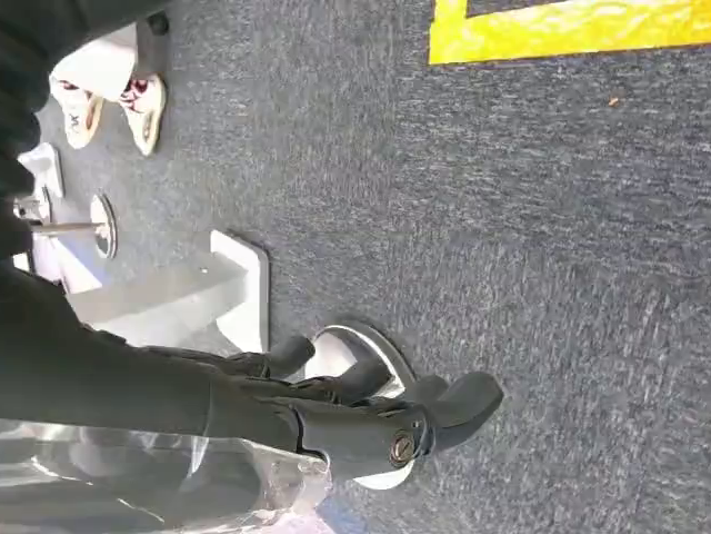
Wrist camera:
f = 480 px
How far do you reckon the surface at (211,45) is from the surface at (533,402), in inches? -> Best guess: 45.9 inches.
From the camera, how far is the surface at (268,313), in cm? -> Maybe 126.1 centimetres.
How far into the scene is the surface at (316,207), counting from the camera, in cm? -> Its depth is about 103.9 centimetres.
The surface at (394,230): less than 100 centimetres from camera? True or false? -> true
